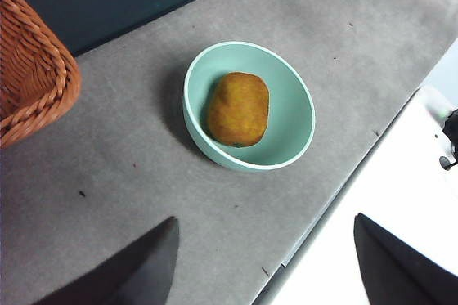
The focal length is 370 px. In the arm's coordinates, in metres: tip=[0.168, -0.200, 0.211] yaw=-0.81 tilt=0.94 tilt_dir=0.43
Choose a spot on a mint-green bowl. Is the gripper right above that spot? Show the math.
Mint-green bowl: at (291, 132)
Spot straight below the gripper: (167, 293)
Error right in the picture: about 0.090 m
Error up in the picture: about 0.137 m
Picture right, in the arm's axes = (cos(yaw), sin(yaw)) = (cos(-0.81), sin(-0.81)) = (0.689, -0.724)
Picture up, in the arm's axes = (-sin(yaw), cos(yaw)) = (0.724, 0.689)
Move = error right * picture right + error up * picture up = 0.090 * (0.689, -0.724) + 0.137 * (0.724, 0.689) = (0.161, 0.029) m
Target = tip + move = (0.168, -0.200) + (0.161, 0.029) = (0.329, -0.171) m
Length of the move = sqrt(0.161^2 + 0.029^2) = 0.164 m
Lined up (within 0.02 m)? 0.164 >= 0.02, so no
